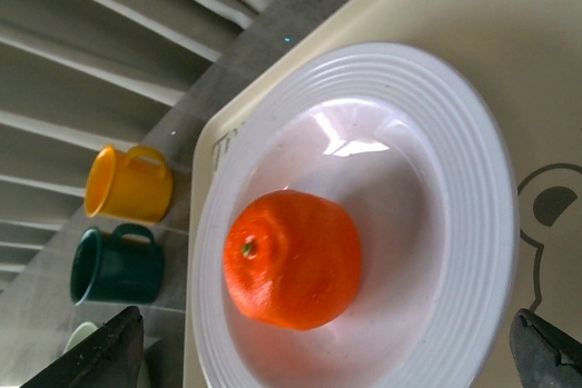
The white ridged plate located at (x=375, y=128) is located 0.166 metres from the end effector's fingertips.
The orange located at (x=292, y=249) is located 0.108 metres from the end effector's fingertips.
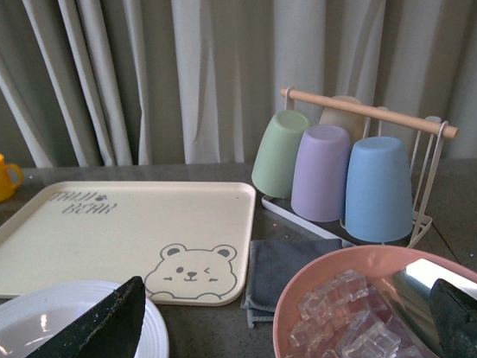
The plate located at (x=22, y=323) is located 0.362 metres from the end effector's fingertips.
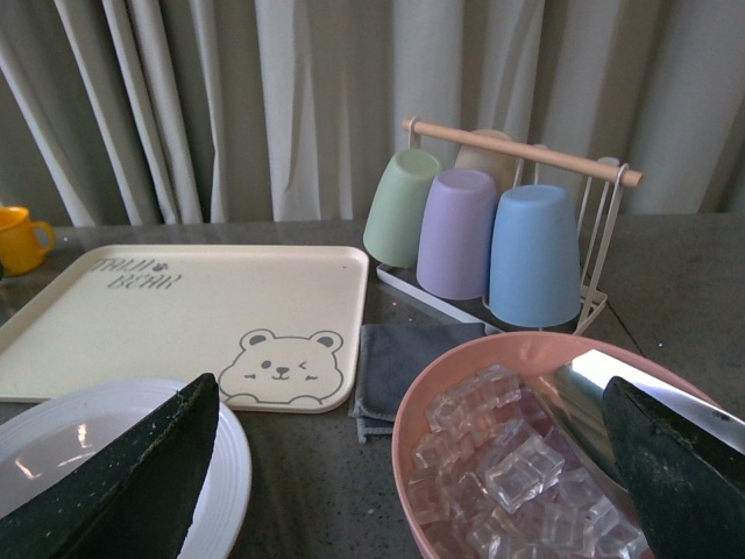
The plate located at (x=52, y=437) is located 0.361 metres from the end effector's fingertips.
